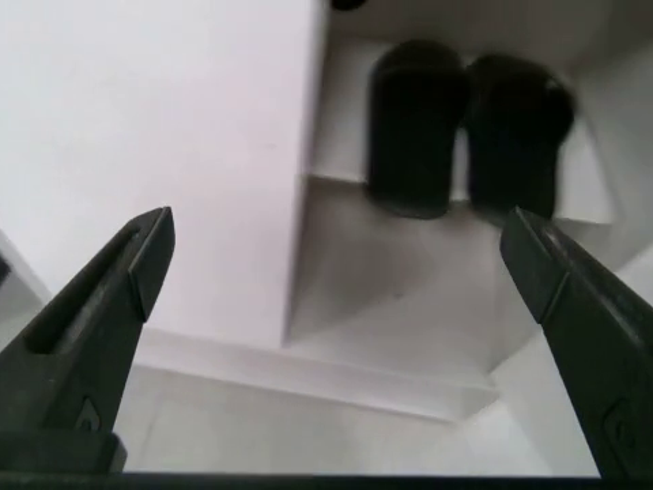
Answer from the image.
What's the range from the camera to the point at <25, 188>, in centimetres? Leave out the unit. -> 30.6
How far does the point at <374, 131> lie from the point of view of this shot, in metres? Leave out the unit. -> 0.354
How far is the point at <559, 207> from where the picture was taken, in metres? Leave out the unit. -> 0.350
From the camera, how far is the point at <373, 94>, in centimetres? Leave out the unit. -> 36.4
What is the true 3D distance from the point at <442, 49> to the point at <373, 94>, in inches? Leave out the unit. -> 3.4
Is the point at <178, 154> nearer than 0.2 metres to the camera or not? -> no
